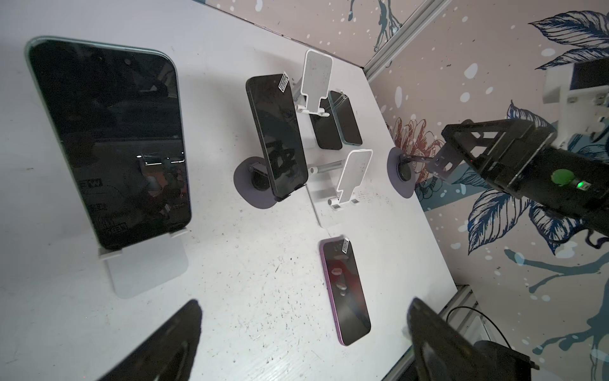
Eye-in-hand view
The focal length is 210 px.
Question: Gripper-to-white phone stand at (309, 90) alignment offset, please.
Answer: right 1.6 cm, up 5.8 cm

Question: How far is the dark round stand at (252, 185) from the end effector fingertips?
Answer: about 26.7 cm

Question: How far do I need to slide sideways to line up with the bare white stand at (147, 264)?
Answer: left 16.7 cm

Question: How far away from the fingertips is the glossy black phone at (108, 89)?
Answer: about 16.8 cm

Question: camera to the bare white stand at (147, 264) distance pls
Answer: about 23.1 cm

